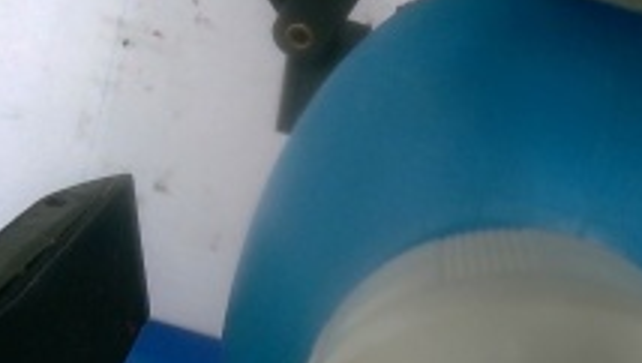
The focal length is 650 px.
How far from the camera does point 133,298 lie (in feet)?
0.327

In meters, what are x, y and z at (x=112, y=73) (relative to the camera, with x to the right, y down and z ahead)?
(-0.106, -0.056, 0.341)

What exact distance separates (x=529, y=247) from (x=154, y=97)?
0.305 m

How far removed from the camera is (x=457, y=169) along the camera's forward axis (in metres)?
0.069

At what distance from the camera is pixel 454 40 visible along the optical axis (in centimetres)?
7.5

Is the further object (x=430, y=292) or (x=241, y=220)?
(x=241, y=220)

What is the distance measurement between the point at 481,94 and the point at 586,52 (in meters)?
0.014

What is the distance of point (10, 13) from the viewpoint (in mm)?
337

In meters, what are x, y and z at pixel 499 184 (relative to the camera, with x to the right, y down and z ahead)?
(0.019, 0.000, 0.067)

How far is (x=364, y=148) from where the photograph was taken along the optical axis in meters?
0.075

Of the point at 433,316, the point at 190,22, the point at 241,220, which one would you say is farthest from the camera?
the point at 241,220

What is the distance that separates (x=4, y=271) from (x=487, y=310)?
0.053 meters

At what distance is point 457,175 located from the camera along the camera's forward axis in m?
0.068

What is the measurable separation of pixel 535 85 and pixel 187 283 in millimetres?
317

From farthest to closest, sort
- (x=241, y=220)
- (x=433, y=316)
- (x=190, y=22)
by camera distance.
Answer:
(x=241, y=220) → (x=190, y=22) → (x=433, y=316)

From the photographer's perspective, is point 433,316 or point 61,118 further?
point 61,118

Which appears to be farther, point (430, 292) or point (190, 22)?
point (190, 22)

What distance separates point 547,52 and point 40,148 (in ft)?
1.086

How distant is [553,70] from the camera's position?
71 millimetres

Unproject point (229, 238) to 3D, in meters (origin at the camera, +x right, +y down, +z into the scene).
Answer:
(-0.048, 0.030, 0.357)

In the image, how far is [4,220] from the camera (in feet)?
1.199

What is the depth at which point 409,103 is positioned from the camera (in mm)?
74

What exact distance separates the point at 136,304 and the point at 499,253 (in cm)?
6.1
